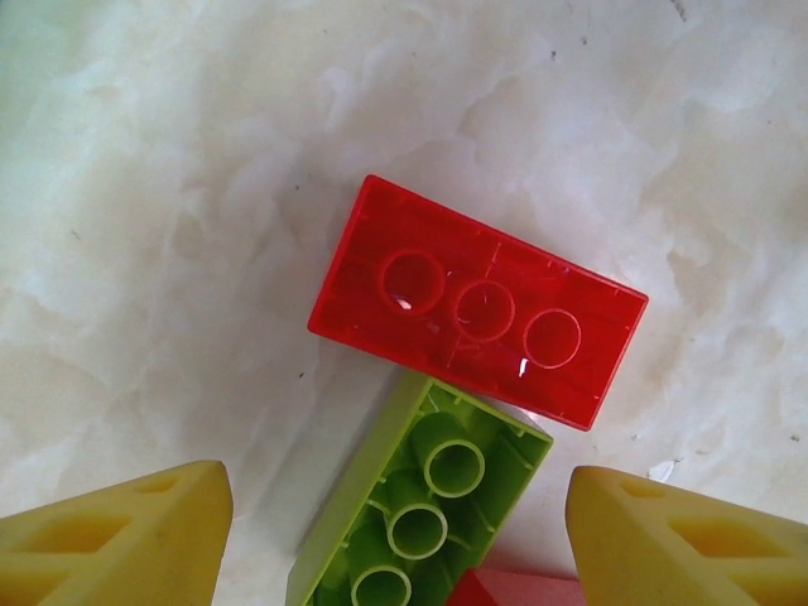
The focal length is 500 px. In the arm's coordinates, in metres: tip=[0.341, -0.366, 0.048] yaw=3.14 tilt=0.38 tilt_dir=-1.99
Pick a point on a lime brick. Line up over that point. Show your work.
Lime brick: pixel (424, 506)
Going straight down, the gripper lands at: (390, 461)
Offset right in the image ~ 0.007 m
Offset up in the image ~ -0.009 m
Image right, in the arm's axes = (cos(yaw), sin(yaw)) = (cos(3.14), sin(3.14)) = (-1.000, 0.002)
Image up, in the arm's axes = (-sin(yaw), cos(yaw)) = (-0.002, -1.000)
Move = offset right * image right + offset up * image up = 0.007 * (-1.000, 0.002) + (-0.009) * (-0.002, -1.000) = (-0.007, 0.009) m
New position = tip + move = (0.341, -0.366) + (-0.007, 0.009) = (0.334, -0.357) m
Length of the move = sqrt((-0.007)**2 + 0.009**2) = 0.011 m
Lined up before moving (within 0.02 m)? 0.011 < 0.02, so yes
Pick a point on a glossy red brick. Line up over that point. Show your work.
Glossy red brick: pixel (479, 299)
Going straight down, the gripper lands at: (390, 461)
Offset right in the image ~ 0.017 m
Offset up in the image ~ 0.035 m
Image right, in the arm's axes = (cos(yaw), sin(yaw)) = (cos(3.14), sin(3.14)) = (-1.000, 0.002)
Image up, in the arm's axes = (-sin(yaw), cos(yaw)) = (-0.002, -1.000)
Move = offset right * image right + offset up * image up = 0.017 * (-1.000, 0.002) + 0.035 * (-0.002, -1.000) = (-0.017, -0.035) m
New position = tip + move = (0.341, -0.366) + (-0.017, -0.035) = (0.324, -0.401) m
Length of the move = sqrt((-0.017)**2 + (-0.035)**2) = 0.039 m
Lined up before moving (within 0.02 m)? 0.039 >= 0.02, so no
